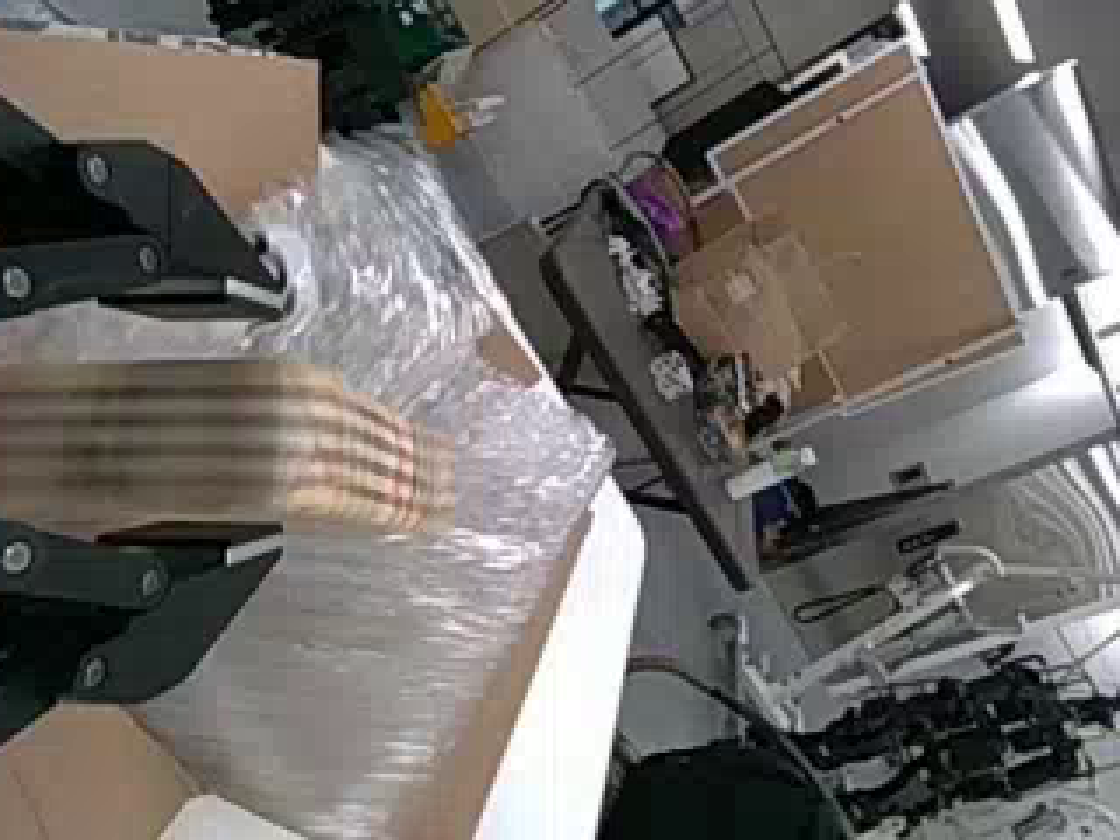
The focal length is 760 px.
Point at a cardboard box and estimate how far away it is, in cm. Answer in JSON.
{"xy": [754, 299], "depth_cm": 177.7}
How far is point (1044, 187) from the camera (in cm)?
353.9
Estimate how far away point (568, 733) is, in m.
0.567
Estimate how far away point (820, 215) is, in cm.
327.7
